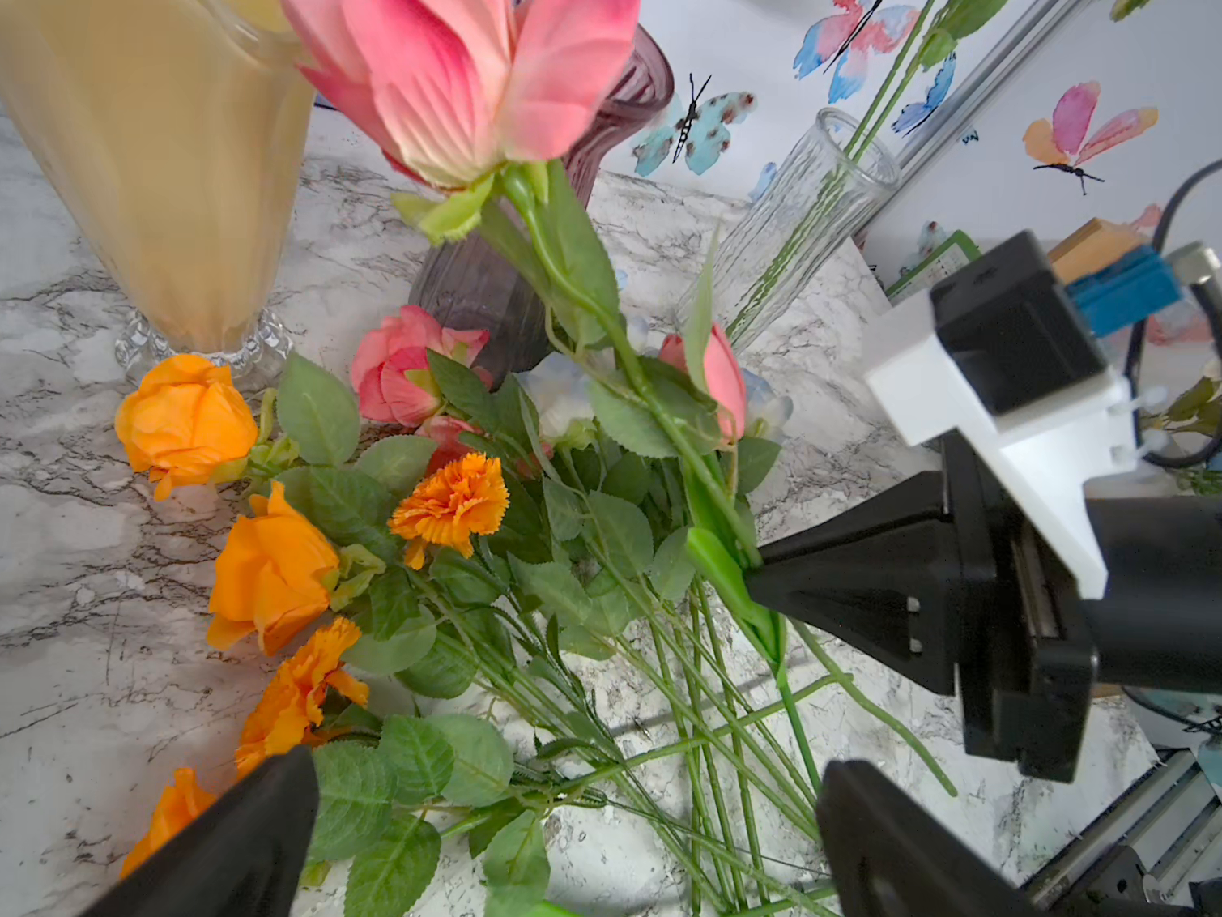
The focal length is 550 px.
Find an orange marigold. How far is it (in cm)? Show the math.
Pixel: (457, 503)
Endpoints: (404, 537), (505, 486)
Size in pixels = sqrt((505 - 404)**2 + (537 - 486)**2) = 113 px
Real size ~ 5.8 cm
Distance = focal length * real size / size in pixels = 550 * 5.8 / 113 = 28.2 cm
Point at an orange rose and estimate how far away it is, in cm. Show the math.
Pixel: (188, 422)
Endpoints: (158, 366), (209, 480)
Size in pixels = sqrt((209 - 158)**2 + (480 - 366)**2) = 125 px
Real size ~ 5.9 cm
Distance = focal length * real size / size in pixels = 550 * 5.9 / 125 = 26.0 cm
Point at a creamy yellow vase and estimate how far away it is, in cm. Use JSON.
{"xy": [145, 78], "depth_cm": 16.3}
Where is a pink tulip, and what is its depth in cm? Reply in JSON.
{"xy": [474, 85], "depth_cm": 11.8}
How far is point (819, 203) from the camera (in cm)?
40.7
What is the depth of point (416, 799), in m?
0.234
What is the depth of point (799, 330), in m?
0.625
